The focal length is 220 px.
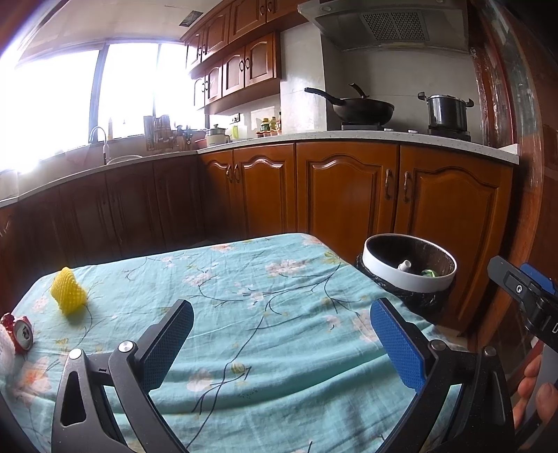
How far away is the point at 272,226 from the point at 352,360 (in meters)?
0.882

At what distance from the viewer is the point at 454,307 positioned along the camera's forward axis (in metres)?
0.557

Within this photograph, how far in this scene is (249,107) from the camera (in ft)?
5.544

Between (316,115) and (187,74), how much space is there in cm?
151.7

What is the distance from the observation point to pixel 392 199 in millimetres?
665

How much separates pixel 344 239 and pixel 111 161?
1586 millimetres

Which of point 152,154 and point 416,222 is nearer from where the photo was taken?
point 416,222

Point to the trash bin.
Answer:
(407, 278)

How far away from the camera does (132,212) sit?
1.137 meters

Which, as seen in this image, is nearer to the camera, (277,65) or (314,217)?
(314,217)

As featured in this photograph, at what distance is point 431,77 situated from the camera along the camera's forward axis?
808 mm

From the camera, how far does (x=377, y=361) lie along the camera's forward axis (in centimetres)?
17.8

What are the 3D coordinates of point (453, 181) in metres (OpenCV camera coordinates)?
(0.540, -0.136, 0.516)

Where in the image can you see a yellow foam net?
(68,295)

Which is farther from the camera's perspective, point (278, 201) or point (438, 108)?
point (278, 201)

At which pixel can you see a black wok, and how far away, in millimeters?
(363,108), 810 millimeters

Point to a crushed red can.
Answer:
(19, 331)

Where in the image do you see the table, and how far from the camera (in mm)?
[279, 278], 371 mm

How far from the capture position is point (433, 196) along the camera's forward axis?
0.573m

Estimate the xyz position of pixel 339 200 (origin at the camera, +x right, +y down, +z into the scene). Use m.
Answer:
(0.219, -0.092, 0.798)

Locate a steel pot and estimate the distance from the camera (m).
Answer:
[446, 112], 0.586 m

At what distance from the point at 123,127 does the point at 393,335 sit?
2.075 m

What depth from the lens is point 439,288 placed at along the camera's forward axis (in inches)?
10.57
